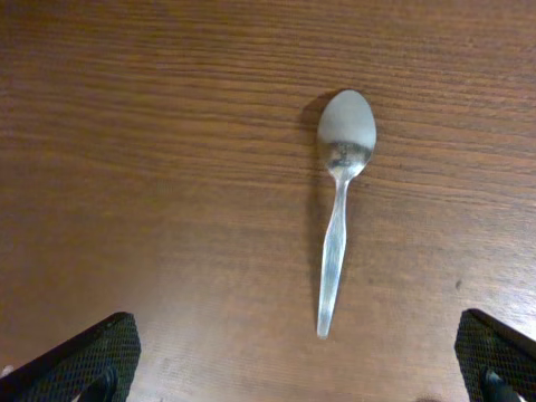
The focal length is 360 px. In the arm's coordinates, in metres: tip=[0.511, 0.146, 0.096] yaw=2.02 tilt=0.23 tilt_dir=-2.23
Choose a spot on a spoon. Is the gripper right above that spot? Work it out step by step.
Spoon: at (347, 126)
Where the gripper would land: (319, 217)
Error right in the image: about 0.012 m
Error up in the image: about 0.048 m
Image right, in the arm's axes = (cos(yaw), sin(yaw)) = (cos(2.02), sin(2.02)) = (-0.434, 0.901)
Image up, in the arm's axes = (-sin(yaw), cos(yaw)) = (-0.901, -0.434)
Move = error right * image right + error up * image up = 0.012 * (-0.434, 0.901) + 0.048 * (-0.901, -0.434) = (-0.048, -0.010) m
Target = tip + move = (0.511, 0.146) + (-0.048, -0.010) = (0.463, 0.136) m
Distance to move = sqrt((-0.048)^2 + (-0.010)^2) = 0.049 m
Lined up (within 0.02 m)? 0.049 >= 0.02, so no
